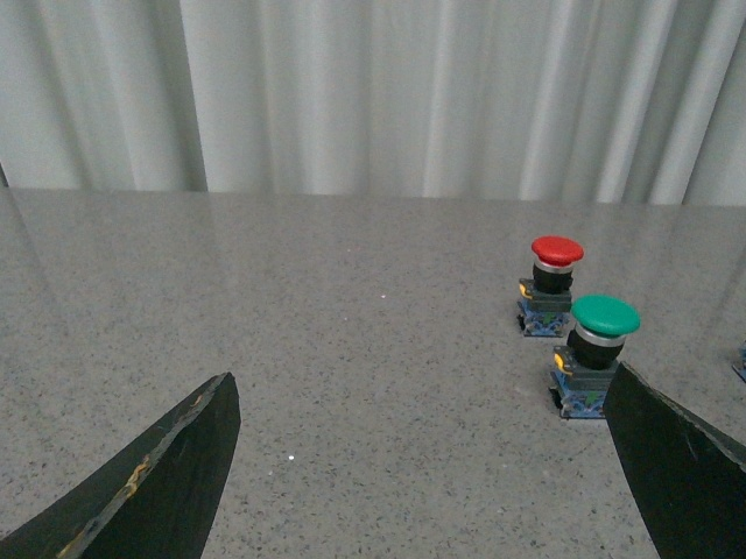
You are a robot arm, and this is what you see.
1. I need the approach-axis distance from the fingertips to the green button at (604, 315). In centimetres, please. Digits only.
14.9
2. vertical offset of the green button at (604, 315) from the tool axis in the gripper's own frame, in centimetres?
down by 8.4
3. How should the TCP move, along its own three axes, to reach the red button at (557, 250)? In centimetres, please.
right by 12.8 / down by 8.3 / forward by 23.4
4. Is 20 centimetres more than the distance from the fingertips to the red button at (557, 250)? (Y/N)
N
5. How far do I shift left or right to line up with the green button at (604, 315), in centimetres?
right by 12.7
